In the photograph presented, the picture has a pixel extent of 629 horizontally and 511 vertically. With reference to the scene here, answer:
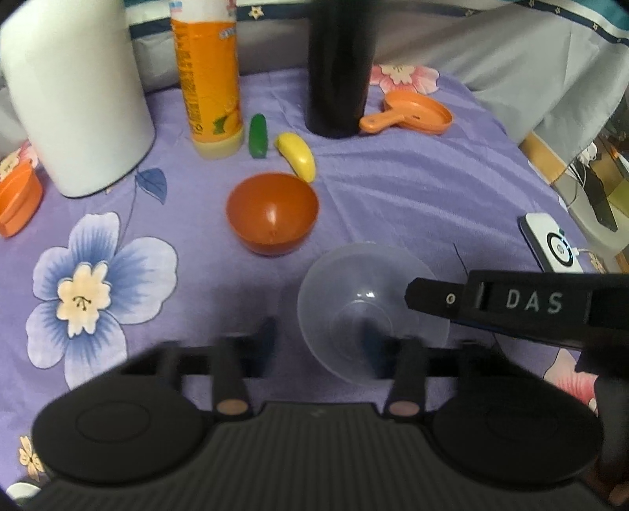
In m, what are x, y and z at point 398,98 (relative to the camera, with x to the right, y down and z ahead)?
(0.110, -0.209, 0.348)

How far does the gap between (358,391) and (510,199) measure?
0.27 meters

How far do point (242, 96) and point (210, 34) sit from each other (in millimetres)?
173

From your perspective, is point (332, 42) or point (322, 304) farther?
point (332, 42)

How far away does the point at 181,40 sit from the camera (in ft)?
0.54

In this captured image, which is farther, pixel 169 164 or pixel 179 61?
pixel 169 164

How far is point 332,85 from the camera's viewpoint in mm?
252

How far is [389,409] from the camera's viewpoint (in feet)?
0.20

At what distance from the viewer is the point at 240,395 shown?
0.07 metres

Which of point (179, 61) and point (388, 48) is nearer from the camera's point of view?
point (179, 61)

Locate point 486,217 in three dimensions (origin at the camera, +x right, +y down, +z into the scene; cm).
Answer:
(16.9, -3.5, 25.6)

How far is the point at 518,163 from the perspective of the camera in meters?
0.33

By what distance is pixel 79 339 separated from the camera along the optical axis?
0.16 metres

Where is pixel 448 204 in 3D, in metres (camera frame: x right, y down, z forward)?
(0.126, -0.045, 0.259)

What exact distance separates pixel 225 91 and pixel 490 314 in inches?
9.74

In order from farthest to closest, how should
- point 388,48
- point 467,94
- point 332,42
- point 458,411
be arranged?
1. point 467,94
2. point 388,48
3. point 332,42
4. point 458,411

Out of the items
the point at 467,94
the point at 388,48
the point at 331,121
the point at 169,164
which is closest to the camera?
the point at 169,164

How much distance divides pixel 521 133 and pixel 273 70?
46.7 centimetres

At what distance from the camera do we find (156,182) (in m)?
0.25

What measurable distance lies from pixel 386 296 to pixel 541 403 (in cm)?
14.5

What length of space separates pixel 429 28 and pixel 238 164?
31.9cm

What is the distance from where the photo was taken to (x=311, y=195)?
0.21 meters

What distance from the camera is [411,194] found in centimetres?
26.1
